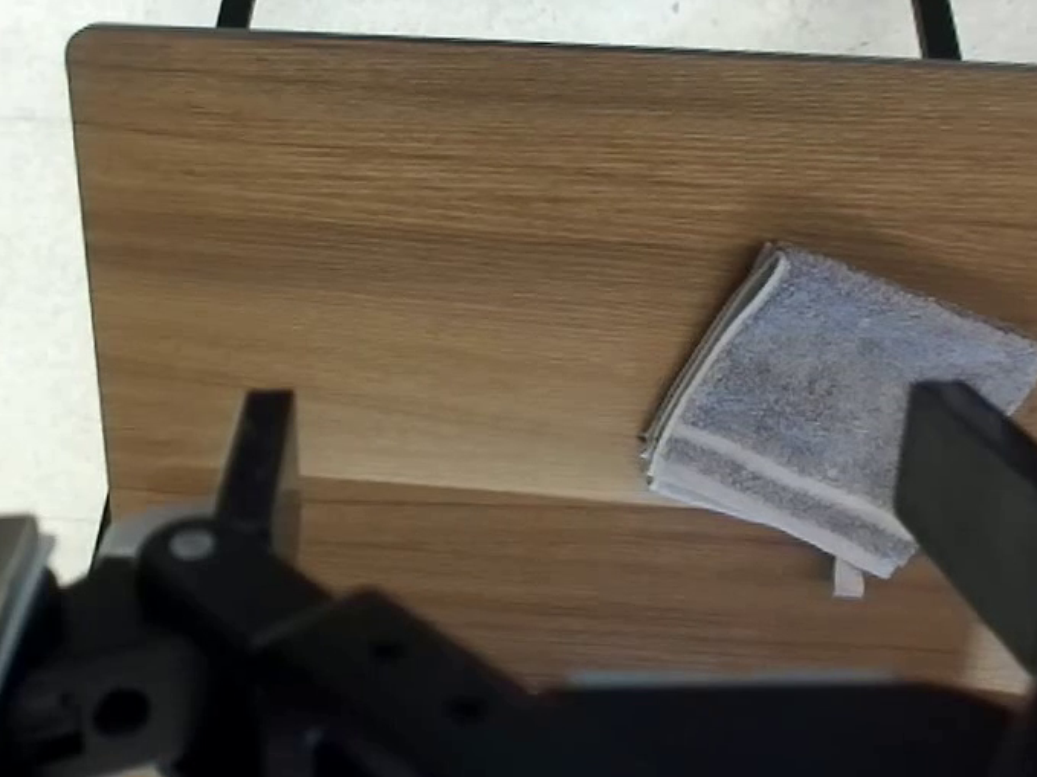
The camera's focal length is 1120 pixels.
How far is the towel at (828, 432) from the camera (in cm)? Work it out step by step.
Real span ≈ 17.0 cm
Endpoints: (774, 529), (908, 292)
Span in pixels = √((908 - 774)² + (529 - 292)²) = 272 px
Distance = focal length × real span / span in pixels = 1120 × 17.0 / 272 = 70.0 cm
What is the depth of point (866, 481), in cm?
67.5
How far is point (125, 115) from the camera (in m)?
0.651
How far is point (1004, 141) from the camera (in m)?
0.610
